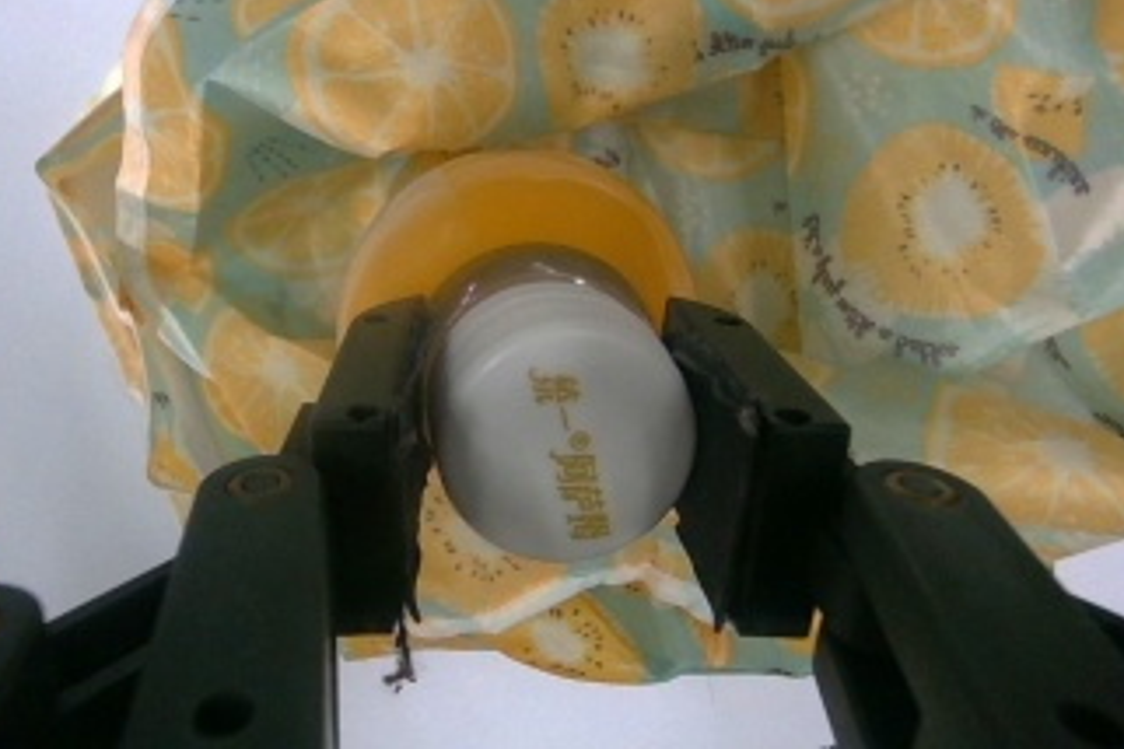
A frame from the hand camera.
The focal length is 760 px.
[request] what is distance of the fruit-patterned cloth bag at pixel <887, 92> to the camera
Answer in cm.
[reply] Measured from the camera, the fruit-patterned cloth bag at pixel <887, 92> is 18.6 centimeters away.
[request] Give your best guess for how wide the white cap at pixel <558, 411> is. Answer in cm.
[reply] The estimated width of the white cap at pixel <558, 411> is 3.0 centimeters.
